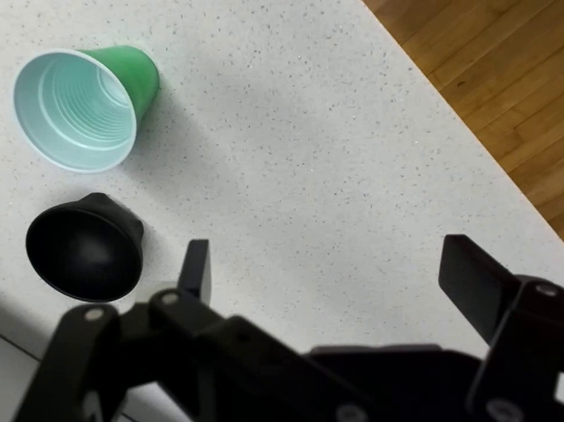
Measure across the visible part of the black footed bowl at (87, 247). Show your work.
Physical size ≈ 12.1 cm
Opposite edges: (26, 247), (142, 247)
Size in pixels = 142 − 26 = 116 px
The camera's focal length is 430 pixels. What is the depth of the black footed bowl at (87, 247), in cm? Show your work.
Distance = focal length × physical size ÷ size in pixels = 430 × 12.1 ÷ 116 = 44.9 cm
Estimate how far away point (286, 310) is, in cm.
52.8
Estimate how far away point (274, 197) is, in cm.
45.3
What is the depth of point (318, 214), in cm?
45.7
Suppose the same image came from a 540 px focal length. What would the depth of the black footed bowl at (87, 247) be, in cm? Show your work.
Distance = focal length × physical size ÷ size in pixels = 540 × 12.1 ÷ 116 = 56.3 cm
